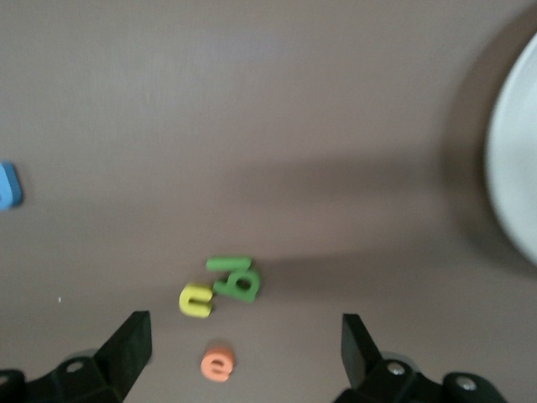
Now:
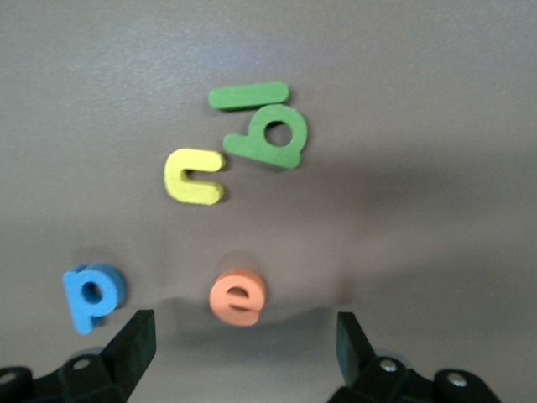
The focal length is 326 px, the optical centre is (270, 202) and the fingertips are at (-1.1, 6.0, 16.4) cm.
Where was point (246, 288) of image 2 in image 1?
[222, 360]
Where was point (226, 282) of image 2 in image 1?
[210, 357]
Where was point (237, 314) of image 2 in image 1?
[216, 375]
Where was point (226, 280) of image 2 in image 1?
[210, 356]
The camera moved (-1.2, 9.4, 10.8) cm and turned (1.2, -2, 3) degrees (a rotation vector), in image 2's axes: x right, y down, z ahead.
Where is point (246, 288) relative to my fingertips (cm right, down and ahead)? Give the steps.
In image 1: (222, 360)
Lens distortion: small
Corrected for the turn = (222, 360) rotated by (-1.2, 2, -3) degrees = (242, 370)
Disparity in y = 370 - 288 = 82 px
Pixels from centre = 370 - 202 = 168 px
Depth = (focal length × move down - pixels from centre × move ahead) / disparity = (326 × 9.4 - 168 × 10.8) / 82 = (3064.4 - 1814.4) / 82 = 1250 / 82 = 15.2 cm
Right of the camera = (x - centre x) × depth / focal length = (246 - 270) × 15.2 / 326 = -1.1 cm
Down from the camera = (y - centre y) × depth / focal length = (288 - 202) × 15.2 / 326 = 4.0 cm
From the fingertips = (right, down, depth) - fingertips = (-1.1, 4.0, 15.2) - (-1.1, 6.0, 16.4) = (0.0, -2.0, -1.2) cm
Between the fingers? no
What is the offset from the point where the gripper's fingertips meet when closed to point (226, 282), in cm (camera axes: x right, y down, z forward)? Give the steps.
In image 1: (210, 357)
Lens distortion: small
Corrected for the turn = (210, 357) rotated by (-1.2, 2, -3) degrees = (230, 367)
Disparity in y = 367 - 282 = 85 px
Pixels from centre = 367 - 202 = 165 px
Depth = (focal length × move down - pixels from centre × move ahead) / disparity = (326 × 9.4 - 165 × 10.8) / 85 = (3064.4 - 1782) / 85 = 1282.4 / 85 = 15.1 cm
Right of the camera = (x - centre x) × depth / focal length = (226 - 270) × 15.1 / 326 = -2.0 cm
Down from the camera = (y - centre y) × depth / focal length = (282 - 202) × 15.1 / 326 = 3.7 cm
From the fingertips = (right, down, depth) - fingertips = (-2.0, 3.7, 15.1) - (-1.1, 6.0, 16.4) = (-0.9, -2.3, -1.3) cm
Between the fingers? no
